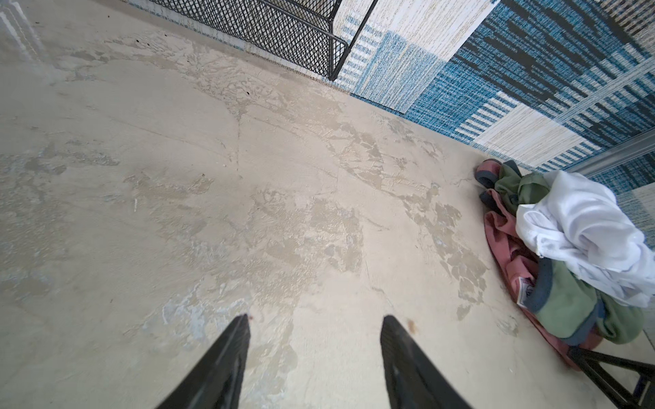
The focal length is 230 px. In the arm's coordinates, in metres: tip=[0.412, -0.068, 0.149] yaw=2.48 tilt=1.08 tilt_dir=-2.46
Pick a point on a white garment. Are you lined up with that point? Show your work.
White garment: at (576, 229)
Where the gripper would land if lowered vertically: (253, 344)
Gap right in the picture ≈ 0.421 m
Gap up in the picture ≈ 0.131 m
Picture right, in the arm's axes = (cos(yaw), sin(yaw)) = (cos(2.48), sin(2.48)) = (-0.789, 0.614)
Picture up, in the arm's axes = (-sin(yaw), cos(yaw)) = (-0.614, -0.789)
Move = gap right · picture right + gap up · picture up = 0.421 · (-0.789, 0.614) + 0.131 · (-0.614, -0.789) = (-0.413, 0.155) m
Target = tip + move = (0.412, -0.068) + (-0.413, 0.155) = (-0.001, 0.087) m
Distance to move = √((-0.413)² + 0.155²) = 0.441 m
Lined up (within 0.02 m)? 0.441 ≥ 0.02, so no
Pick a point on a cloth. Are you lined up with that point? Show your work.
Cloth: at (515, 259)
Where the gripper would land if lowered vertically: (253, 344)
Gap right in the picture ≈ 0.393 m
Gap up in the picture ≈ 0.110 m
Picture right, in the arm's axes = (cos(yaw), sin(yaw)) = (cos(2.48), sin(2.48)) = (-0.789, 0.614)
Picture up, in the arm's axes = (-sin(yaw), cos(yaw)) = (-0.614, -0.789)
Move = gap right · picture right + gap up · picture up = 0.393 · (-0.789, 0.614) + 0.110 · (-0.614, -0.789) = (-0.378, 0.155) m
Target = tip + move = (0.412, -0.068) + (-0.378, 0.155) = (0.034, 0.087) m
Distance to move = √((-0.378)² + 0.155²) = 0.409 m
Lined up (within 0.02 m)? 0.409 ≥ 0.02, so no
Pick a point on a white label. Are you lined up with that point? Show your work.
White label: at (526, 287)
Where the gripper would land if lowered vertically: (253, 344)
Gap right in the picture ≈ 0.396 m
Gap up in the picture ≈ 0.070 m
Picture right, in the arm's axes = (cos(yaw), sin(yaw)) = (cos(2.48), sin(2.48)) = (-0.789, 0.614)
Picture up, in the arm's axes = (-sin(yaw), cos(yaw)) = (-0.614, -0.789)
Move = gap right · picture right + gap up · picture up = 0.396 · (-0.789, 0.614) + 0.070 · (-0.614, -0.789) = (-0.355, 0.188) m
Target = tip + move = (0.412, -0.068) + (-0.355, 0.188) = (0.057, 0.120) m
Distance to move = √((-0.355)² + 0.188²) = 0.402 m
Lined up (within 0.02 m)? 0.402 ≥ 0.02, so no
